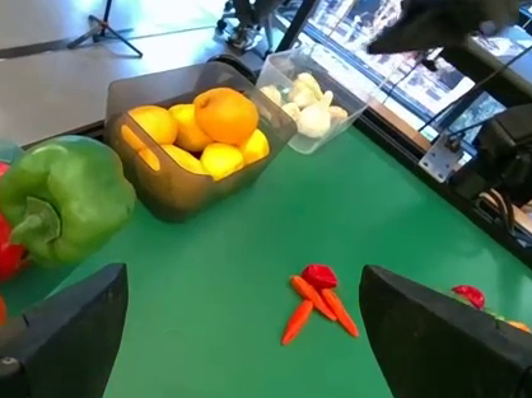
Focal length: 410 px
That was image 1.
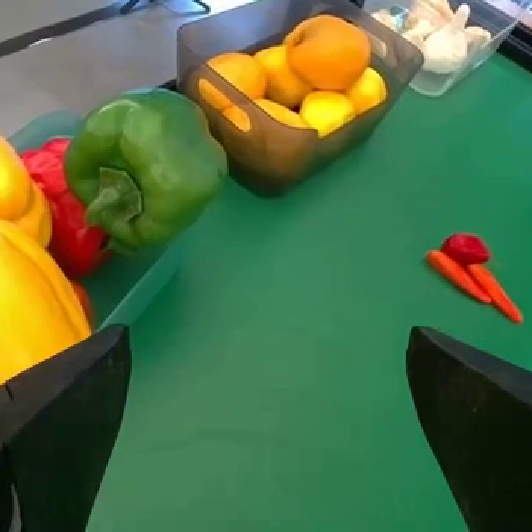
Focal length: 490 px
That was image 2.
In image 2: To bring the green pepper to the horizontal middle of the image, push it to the right.
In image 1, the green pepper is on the left.
